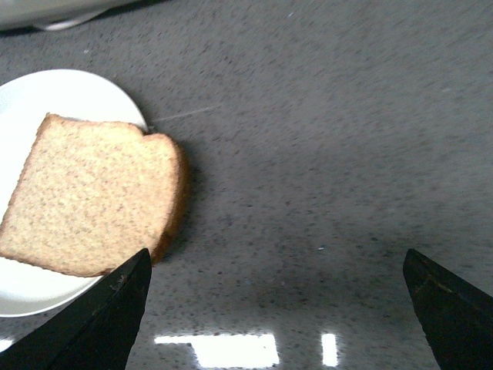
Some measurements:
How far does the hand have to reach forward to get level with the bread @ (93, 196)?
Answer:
0.096 m
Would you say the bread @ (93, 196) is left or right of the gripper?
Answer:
left
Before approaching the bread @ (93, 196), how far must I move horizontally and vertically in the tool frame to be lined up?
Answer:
0.110 m to the left / 0.036 m down
